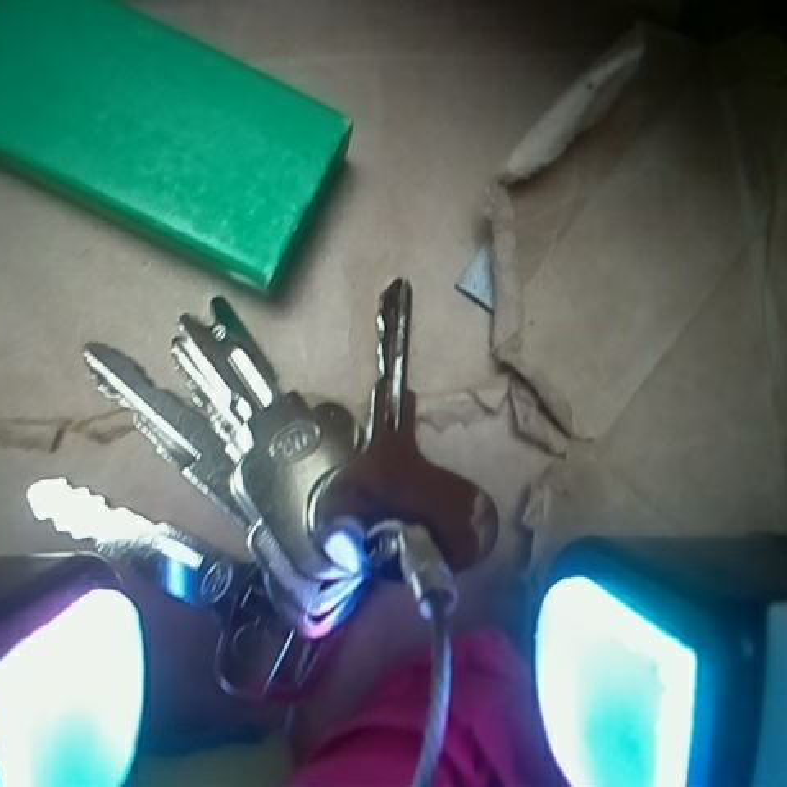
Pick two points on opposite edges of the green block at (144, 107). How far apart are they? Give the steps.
True span ≈ 3.0 cm
Edges: (94, 208), (181, 33)
Apparent span = √((181 − 94)² + (208 − 33)²) = 195 px
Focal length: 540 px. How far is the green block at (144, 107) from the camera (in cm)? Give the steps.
Distance from the camera = focal length × true span / apparent span = 540 × 3.0 / 195 = 8.3 cm
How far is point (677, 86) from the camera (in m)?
0.09
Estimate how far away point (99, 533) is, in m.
0.09
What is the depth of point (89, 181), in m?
0.08
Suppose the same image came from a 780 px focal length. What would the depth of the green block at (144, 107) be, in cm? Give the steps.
Distance from the camera = focal length × true span / apparent span = 780 × 3.0 / 195 = 12.0 cm
